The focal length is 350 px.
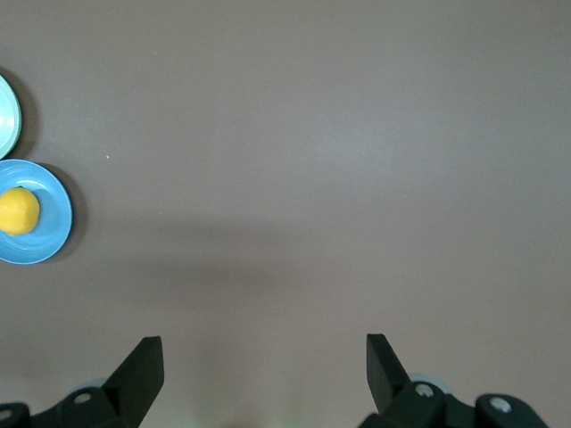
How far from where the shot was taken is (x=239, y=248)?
66.4 cm

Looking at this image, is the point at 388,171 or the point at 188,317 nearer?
the point at 388,171

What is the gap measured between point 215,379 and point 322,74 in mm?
630

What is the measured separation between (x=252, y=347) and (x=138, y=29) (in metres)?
0.637

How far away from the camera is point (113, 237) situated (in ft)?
2.199

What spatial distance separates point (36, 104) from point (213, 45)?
0.355 meters

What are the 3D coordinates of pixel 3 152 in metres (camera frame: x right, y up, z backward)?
(-0.532, 0.118, -0.639)

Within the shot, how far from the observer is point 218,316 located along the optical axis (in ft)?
2.240

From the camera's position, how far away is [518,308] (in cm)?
65.8

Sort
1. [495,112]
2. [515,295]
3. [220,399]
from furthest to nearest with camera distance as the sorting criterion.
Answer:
[220,399]
[515,295]
[495,112]

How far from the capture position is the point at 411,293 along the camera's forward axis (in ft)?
2.171

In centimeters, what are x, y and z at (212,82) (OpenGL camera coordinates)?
(-13.7, 24.3, -62.7)

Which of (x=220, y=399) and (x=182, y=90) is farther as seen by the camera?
(x=220, y=399)

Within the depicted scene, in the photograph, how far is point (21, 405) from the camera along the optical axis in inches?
3.96

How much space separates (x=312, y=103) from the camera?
24.63 inches

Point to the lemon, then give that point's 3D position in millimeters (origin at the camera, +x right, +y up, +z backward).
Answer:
(18, 210), at (-483, 8, -613)

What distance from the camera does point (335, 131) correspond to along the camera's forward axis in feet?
2.069

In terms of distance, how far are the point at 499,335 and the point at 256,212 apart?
1.733ft
